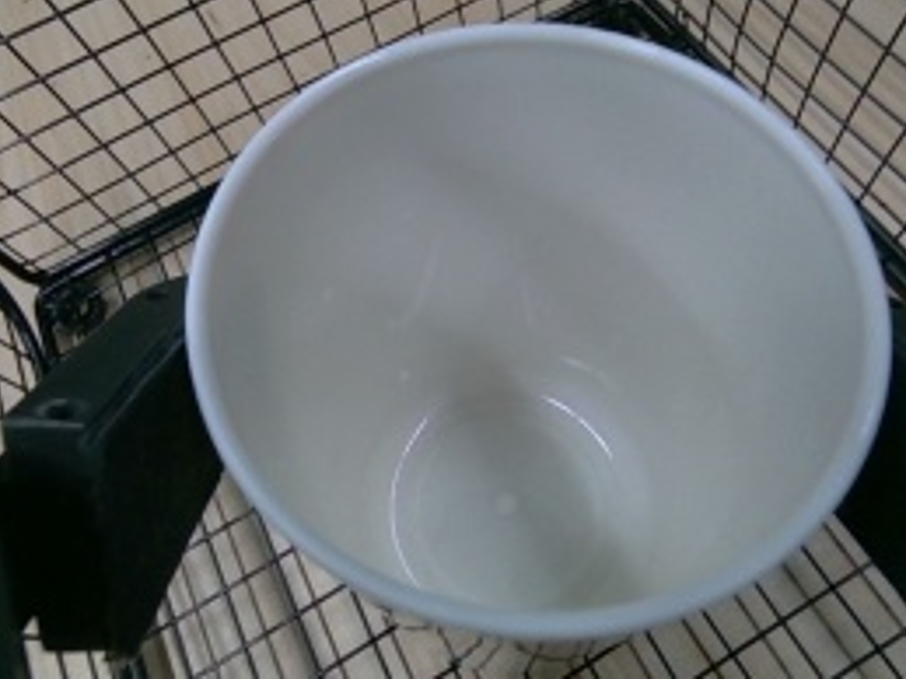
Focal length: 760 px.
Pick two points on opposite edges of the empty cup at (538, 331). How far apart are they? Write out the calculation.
Physical size ≈ 6.4 cm
Opposite edges: (204, 219), (867, 441)
Size in the image = √((867 - 204)² + (441 - 219)²) = 699 px
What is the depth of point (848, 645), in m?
0.157
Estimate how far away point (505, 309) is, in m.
0.117
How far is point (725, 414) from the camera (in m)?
0.091
